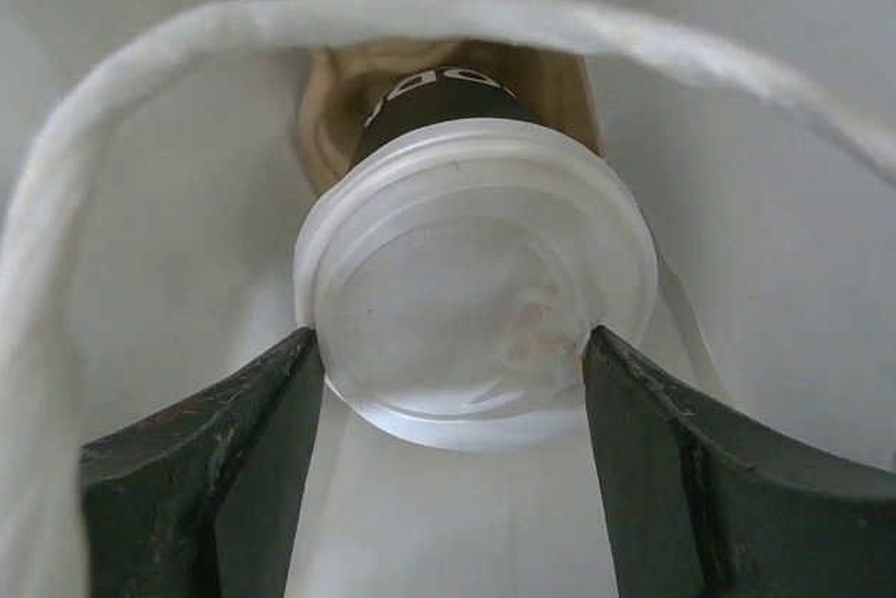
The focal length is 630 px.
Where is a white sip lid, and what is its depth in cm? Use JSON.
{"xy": [476, 254], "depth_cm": 13.4}
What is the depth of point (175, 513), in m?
0.07
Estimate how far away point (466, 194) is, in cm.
12.8
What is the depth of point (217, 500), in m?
0.08
